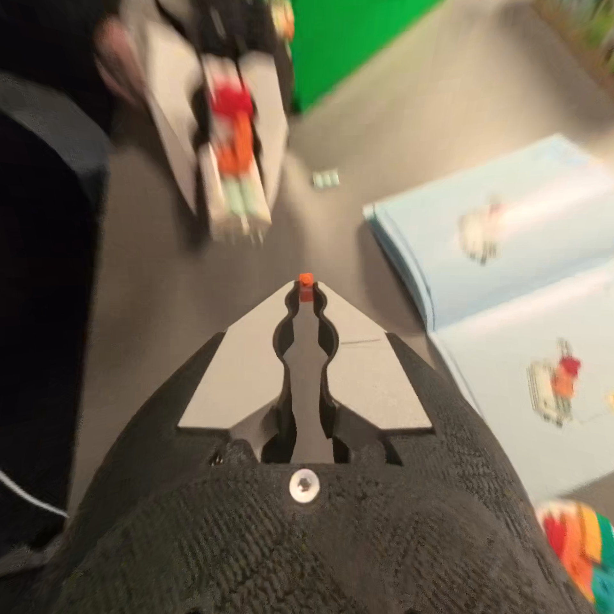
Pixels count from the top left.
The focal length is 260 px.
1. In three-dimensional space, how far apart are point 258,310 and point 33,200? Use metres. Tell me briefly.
A string stretched from point 258,310 to point 33,200 would measure 0.270 m.
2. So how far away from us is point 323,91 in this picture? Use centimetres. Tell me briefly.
Point 323,91 sits 27.3 cm from the camera.
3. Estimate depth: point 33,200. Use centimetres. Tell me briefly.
Point 33,200 has a depth from the camera of 22.9 cm.
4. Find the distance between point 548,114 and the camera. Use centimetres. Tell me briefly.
The range from the camera to point 548,114 is 25.9 cm.
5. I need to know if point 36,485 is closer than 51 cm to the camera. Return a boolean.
true
